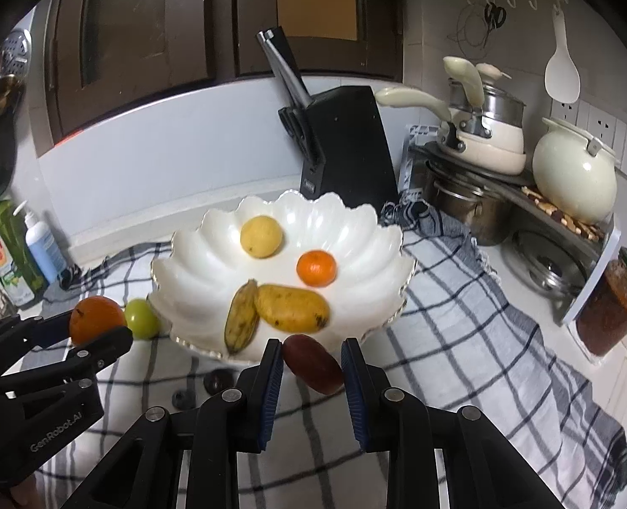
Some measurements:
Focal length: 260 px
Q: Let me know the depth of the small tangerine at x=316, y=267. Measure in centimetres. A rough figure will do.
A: approx. 29cm
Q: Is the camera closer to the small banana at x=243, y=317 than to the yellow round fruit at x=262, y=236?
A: yes
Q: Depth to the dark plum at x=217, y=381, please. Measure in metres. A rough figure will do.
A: approx. 0.20m
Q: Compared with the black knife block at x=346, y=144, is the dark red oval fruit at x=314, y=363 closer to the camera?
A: yes
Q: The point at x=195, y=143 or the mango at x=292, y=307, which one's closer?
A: the mango at x=292, y=307
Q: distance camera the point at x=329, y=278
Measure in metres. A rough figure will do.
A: approx. 0.30m
